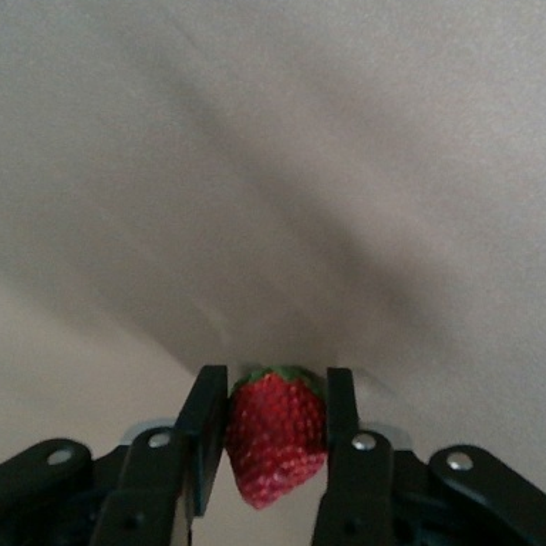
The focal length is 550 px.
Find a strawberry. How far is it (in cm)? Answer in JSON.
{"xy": [275, 444], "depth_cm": 14.2}
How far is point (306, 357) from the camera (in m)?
0.16
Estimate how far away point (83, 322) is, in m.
0.17
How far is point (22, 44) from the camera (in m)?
0.15
